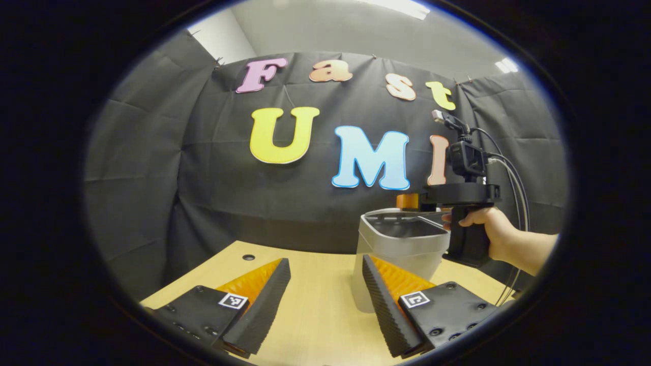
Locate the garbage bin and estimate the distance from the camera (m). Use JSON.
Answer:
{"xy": [396, 249], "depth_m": 0.294}

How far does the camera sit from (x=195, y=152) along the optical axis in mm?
791

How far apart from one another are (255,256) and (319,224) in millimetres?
382

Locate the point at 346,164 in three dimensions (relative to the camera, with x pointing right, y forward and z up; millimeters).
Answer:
(108, 775, 124)

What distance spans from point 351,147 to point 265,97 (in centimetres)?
61.2

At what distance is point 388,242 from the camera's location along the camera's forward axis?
0.989ft

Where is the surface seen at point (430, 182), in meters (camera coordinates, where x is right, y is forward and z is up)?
(0.594, 0.772, 0.033)

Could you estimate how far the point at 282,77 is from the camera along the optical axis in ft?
2.527

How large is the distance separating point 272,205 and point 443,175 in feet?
3.236

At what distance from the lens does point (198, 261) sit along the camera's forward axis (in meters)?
0.824

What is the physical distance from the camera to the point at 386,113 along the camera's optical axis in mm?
762

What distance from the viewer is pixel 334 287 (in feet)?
1.644

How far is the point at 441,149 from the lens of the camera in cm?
75.3

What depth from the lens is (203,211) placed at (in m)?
0.819

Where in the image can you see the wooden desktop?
[316, 314]

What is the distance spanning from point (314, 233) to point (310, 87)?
93.2cm
